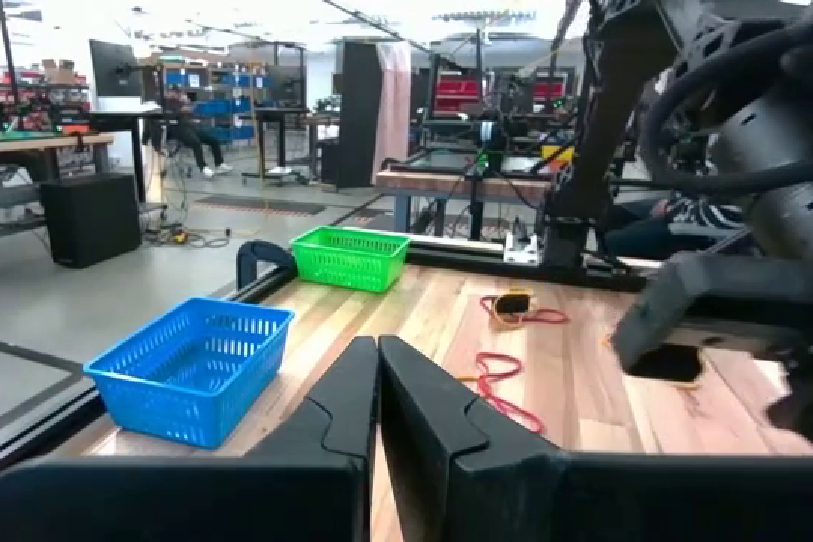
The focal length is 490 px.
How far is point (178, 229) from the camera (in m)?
4.018
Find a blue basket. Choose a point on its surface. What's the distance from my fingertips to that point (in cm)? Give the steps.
Where the fingertips would meet: at (381, 360), depth ≈ 11.0 cm
Blue basket: at (204, 374), depth ≈ 45.6 cm
Forward = object depth - fingertip depth = 45.6 - 11.0 = 34.6 cm
Right of the fingertips ≈ -13.4 cm
Down from the fingertips ≈ 7.3 cm
Distance = √(forward² + right² + down²) = √(34.6² + (-13.4)² + 7.3²) = 37.8 cm
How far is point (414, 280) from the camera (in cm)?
70.6
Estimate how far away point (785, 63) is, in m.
0.200
